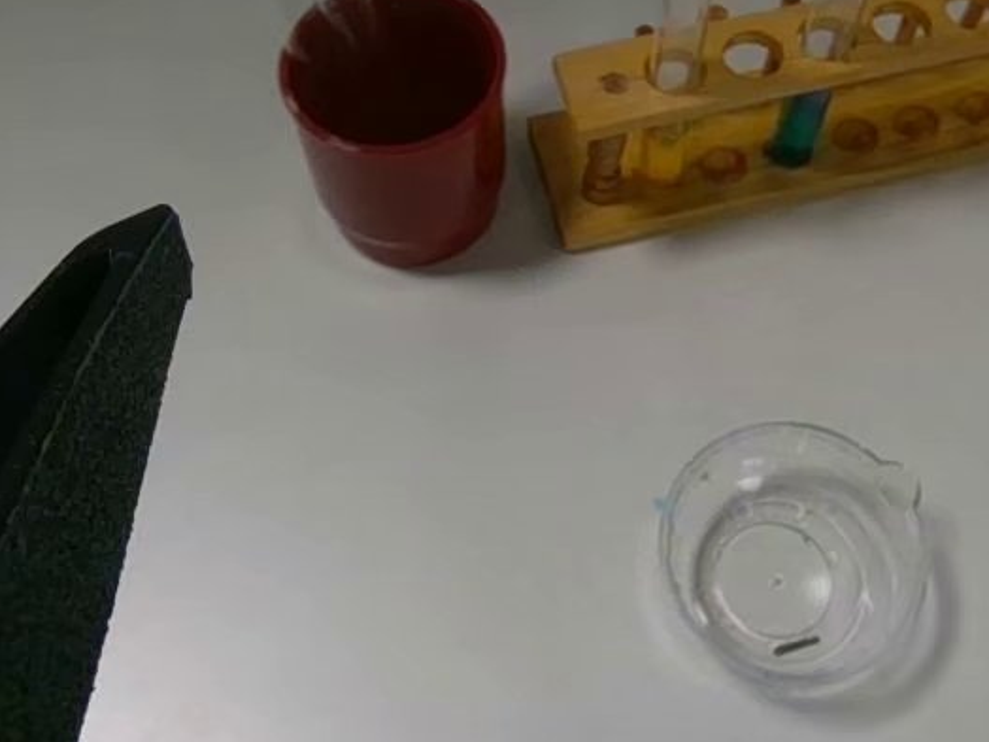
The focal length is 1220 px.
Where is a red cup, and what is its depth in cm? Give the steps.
Pixel: (391, 89)
Opposite edges: (368, 0), (458, 252)
Span in the image = sqrt((458 - 368)**2 + (252 - 0)**2) = 268 px
Actual span ~ 10.4 cm
Distance = focal length * actual span / span in the image = 1220 * 10.4 / 268 = 47.3 cm
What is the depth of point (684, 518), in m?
0.450
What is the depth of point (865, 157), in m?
0.514
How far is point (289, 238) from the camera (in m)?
0.509
